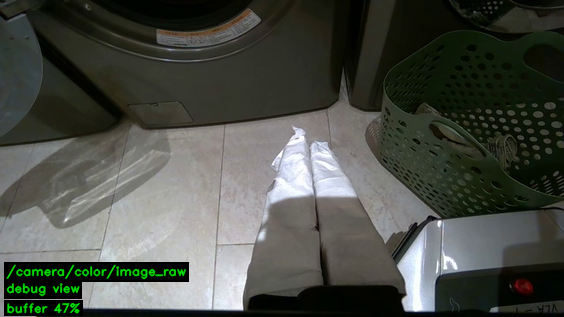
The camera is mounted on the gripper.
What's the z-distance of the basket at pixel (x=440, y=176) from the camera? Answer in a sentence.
From the viewpoint of this photo, the basket at pixel (x=440, y=176) is 0.597 metres away.

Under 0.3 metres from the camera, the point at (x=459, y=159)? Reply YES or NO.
NO.

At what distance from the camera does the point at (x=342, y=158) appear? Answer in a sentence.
The distance from the camera to the point at (x=342, y=158) is 0.845 metres.

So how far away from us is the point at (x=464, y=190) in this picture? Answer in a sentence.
The z-distance from the camera to the point at (x=464, y=190) is 0.572 metres.

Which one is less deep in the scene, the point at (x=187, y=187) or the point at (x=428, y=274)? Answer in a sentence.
From the camera's viewpoint, the closer of the point at (x=187, y=187) and the point at (x=428, y=274) is the point at (x=428, y=274).

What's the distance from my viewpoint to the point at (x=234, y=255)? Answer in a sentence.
The distance from the camera to the point at (x=234, y=255) is 0.760 metres.

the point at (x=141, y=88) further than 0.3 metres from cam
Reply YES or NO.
YES.

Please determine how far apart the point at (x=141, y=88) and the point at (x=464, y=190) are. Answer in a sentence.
Taking depth into account, the point at (x=141, y=88) and the point at (x=464, y=190) are 0.785 metres apart.

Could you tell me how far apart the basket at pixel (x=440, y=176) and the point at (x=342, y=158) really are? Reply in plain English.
Straight-line distance, the basket at pixel (x=440, y=176) to the point at (x=342, y=158): 0.295 metres.

